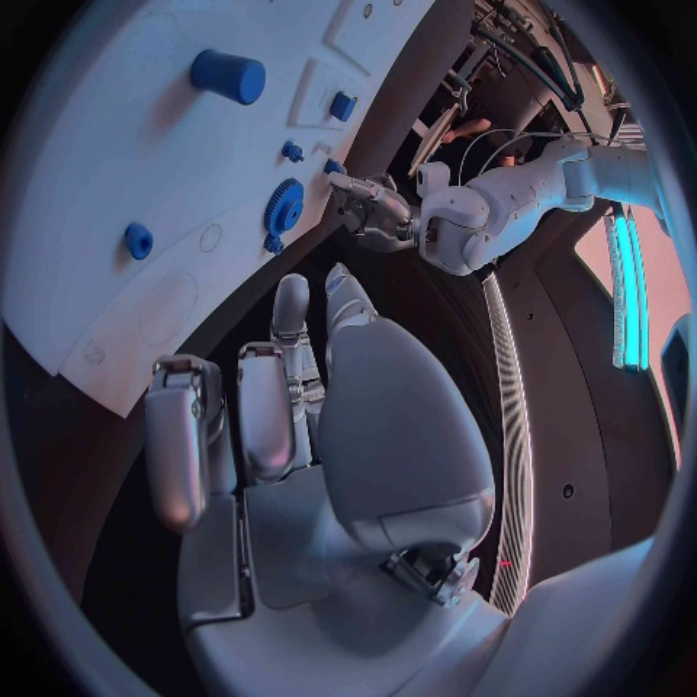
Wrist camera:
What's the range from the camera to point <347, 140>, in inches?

9.0 in

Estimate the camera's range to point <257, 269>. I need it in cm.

24.9 cm

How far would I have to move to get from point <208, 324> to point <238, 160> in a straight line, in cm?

16.2 cm

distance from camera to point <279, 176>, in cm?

16.7 cm

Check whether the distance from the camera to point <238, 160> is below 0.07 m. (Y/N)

N

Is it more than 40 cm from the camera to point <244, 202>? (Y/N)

N

